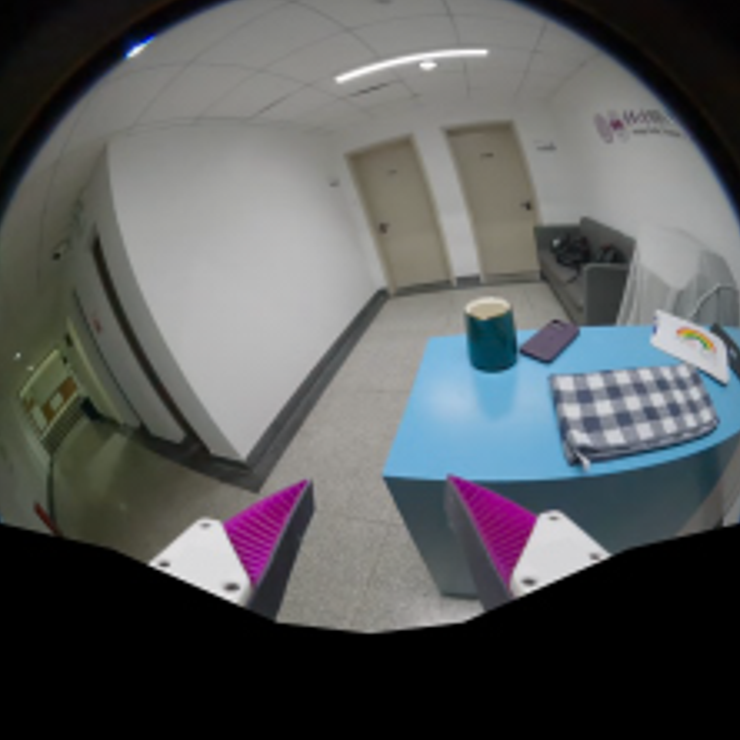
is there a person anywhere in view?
No, nobody is visible.
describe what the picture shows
A fisheye view of an indoor hallway with two closed doors and a grey sofa at the back, and a blue table with a teal cup, a phone and a checked fabric item in front of a gripper with magenta fingers.
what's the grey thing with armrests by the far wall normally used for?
It's a sofa, used for sitting on.
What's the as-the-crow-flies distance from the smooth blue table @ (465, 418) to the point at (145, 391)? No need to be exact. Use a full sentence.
Measured point to point, the smooth blue table @ (465, 418) and the point at (145, 391) are 249 cm apart.
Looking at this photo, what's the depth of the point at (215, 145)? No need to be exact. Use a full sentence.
The camera is separated from the point at (215, 145) by 144 cm.
